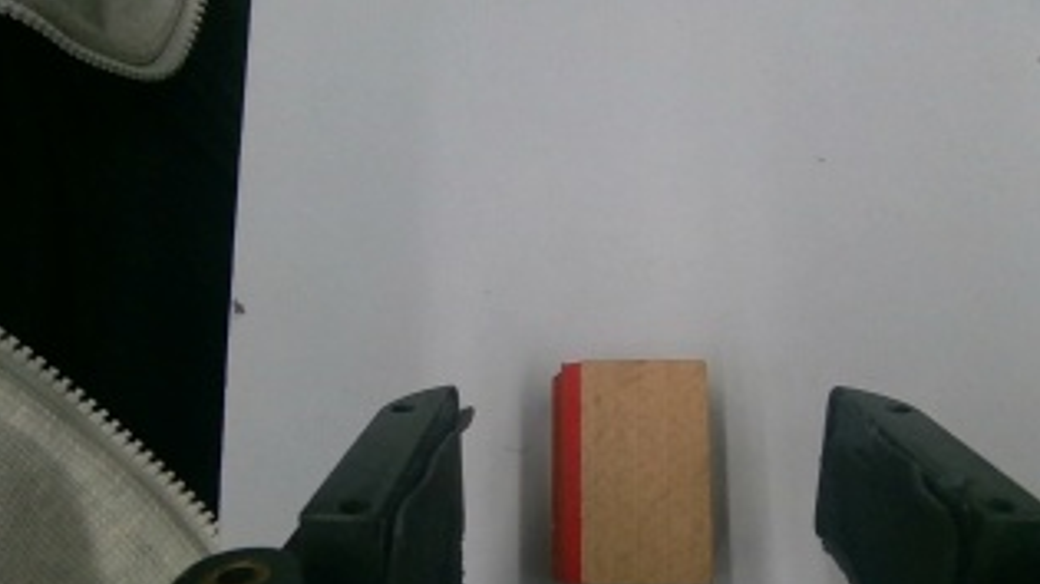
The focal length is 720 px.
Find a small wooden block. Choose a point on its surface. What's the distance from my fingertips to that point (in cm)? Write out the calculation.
Where the fingertips would meet: at (639, 434), depth ≈ 11.2 cm
Small wooden block: at (635, 476), depth ≈ 11.1 cm
Ahead = object depth - fingertip depth = 11.1 - 11.2 = -0.1 cm
Right of the fingertips ≈ -0.1 cm
Down from the fingertips ≈ 0.7 cm
Total distance = √(ahead² + right² + down²) = √((-0.1)² + (-0.1)² + 0.7²) = 0.7 cm
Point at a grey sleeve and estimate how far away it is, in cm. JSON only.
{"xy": [1, 493], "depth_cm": 14.4}
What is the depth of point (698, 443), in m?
0.11
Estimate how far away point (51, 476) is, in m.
0.15
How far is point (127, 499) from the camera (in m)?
0.16
